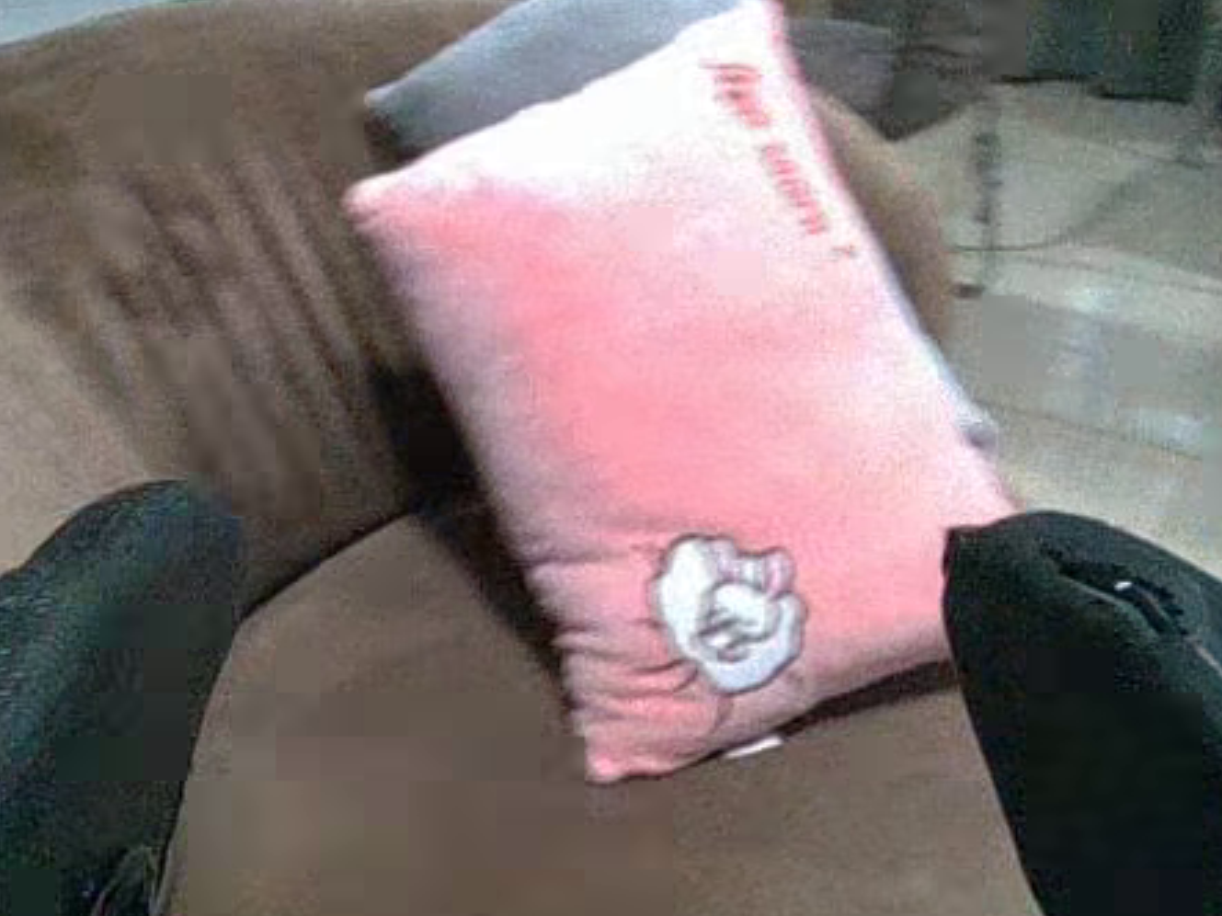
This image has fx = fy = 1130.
1. I'd like to know the width of the pink pillow at (690, 393). No need to be exact.
0.26m.
